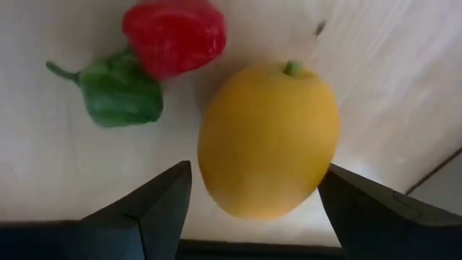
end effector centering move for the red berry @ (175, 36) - 0.030 m left, 0.058 m up
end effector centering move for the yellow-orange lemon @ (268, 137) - 0.001 m right, 0.027 m up
